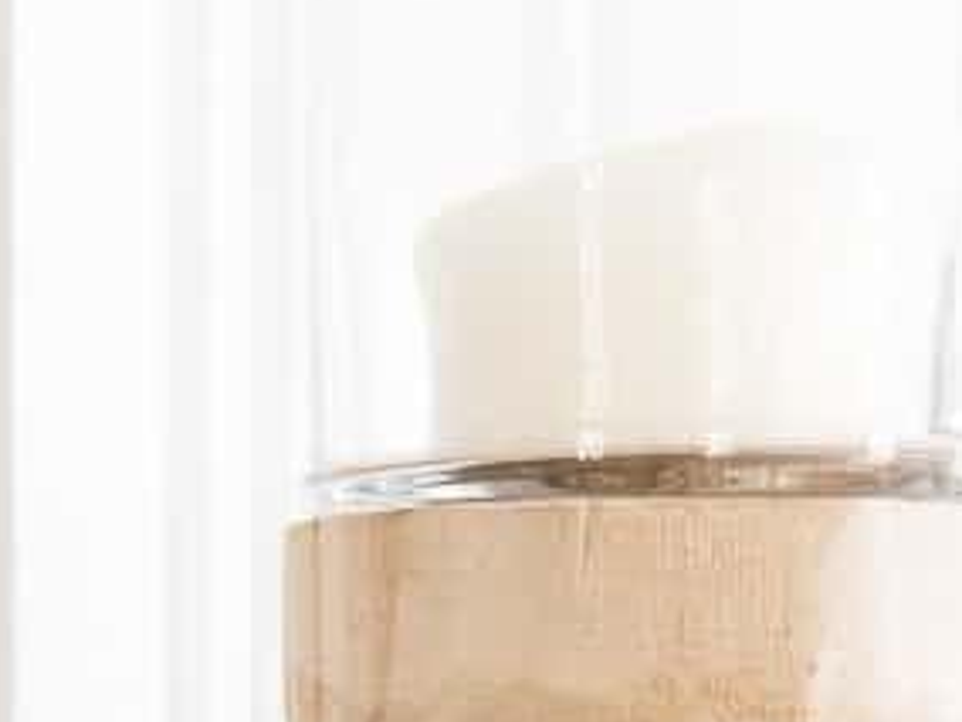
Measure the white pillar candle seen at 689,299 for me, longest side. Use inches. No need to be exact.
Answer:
3in
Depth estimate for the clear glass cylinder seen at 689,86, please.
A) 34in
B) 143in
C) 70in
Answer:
A
